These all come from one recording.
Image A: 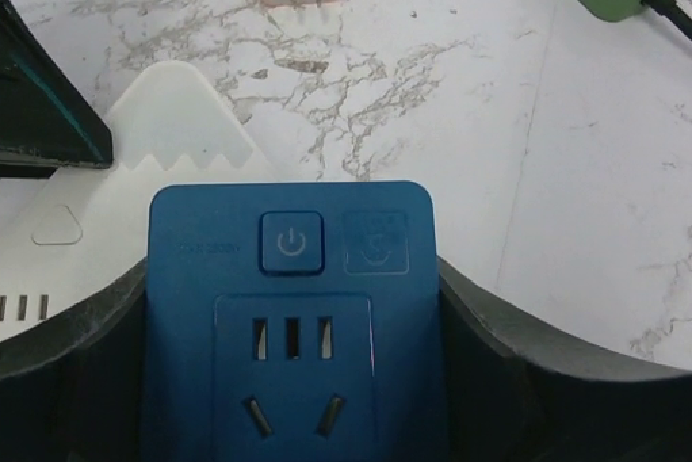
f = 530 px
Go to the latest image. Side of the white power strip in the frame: left.
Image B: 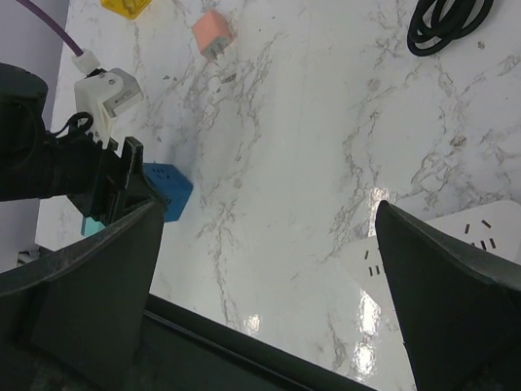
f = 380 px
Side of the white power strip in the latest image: right.
